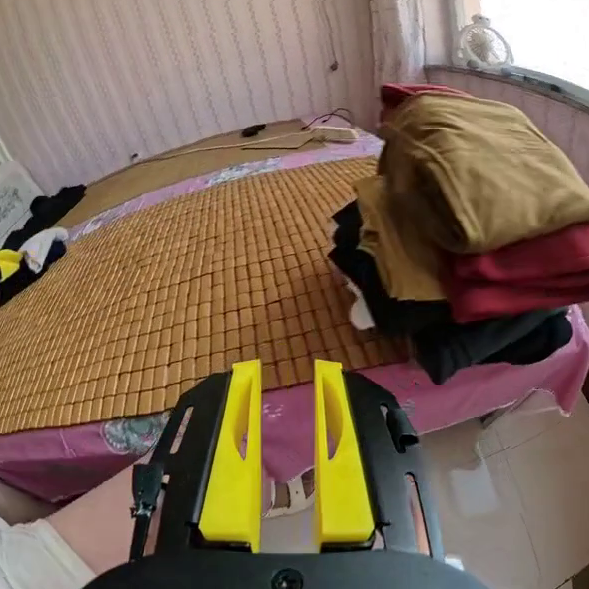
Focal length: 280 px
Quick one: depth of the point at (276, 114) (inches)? 68.8
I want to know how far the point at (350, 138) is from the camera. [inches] 47.3
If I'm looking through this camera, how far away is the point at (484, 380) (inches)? 16.0
